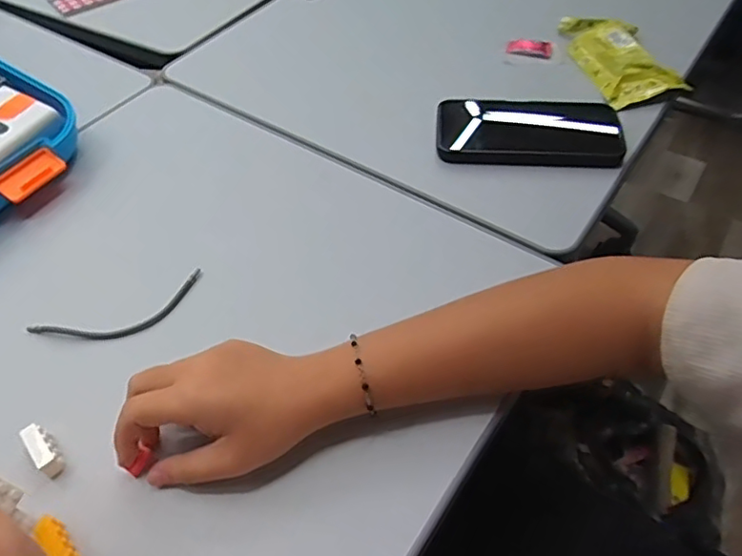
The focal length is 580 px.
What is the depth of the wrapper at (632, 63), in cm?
65.2
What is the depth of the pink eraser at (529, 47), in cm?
67.7
